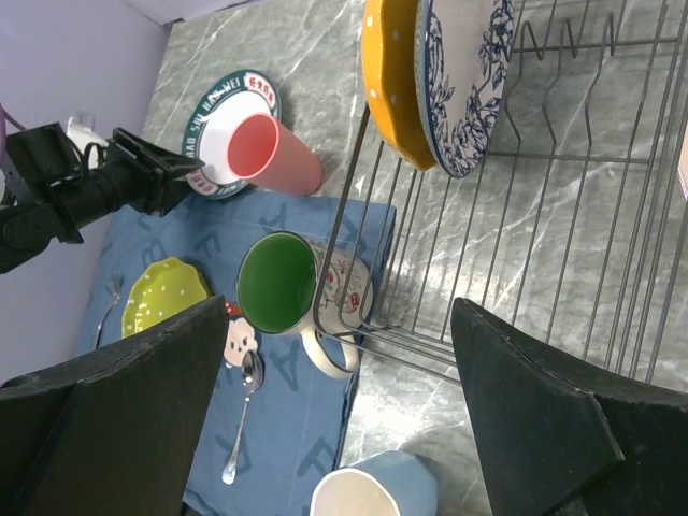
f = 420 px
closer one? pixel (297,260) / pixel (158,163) Pixel (297,260) is in front.
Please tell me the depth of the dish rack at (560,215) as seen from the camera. Looks like 393 millimeters.
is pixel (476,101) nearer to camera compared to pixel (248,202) yes
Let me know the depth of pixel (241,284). That's 434 millimeters.
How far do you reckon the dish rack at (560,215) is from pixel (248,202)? Around 399 millimeters.
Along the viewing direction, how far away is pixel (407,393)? The camera is 435 millimeters from pixel (407,393).
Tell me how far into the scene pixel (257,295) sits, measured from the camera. 445 millimeters.
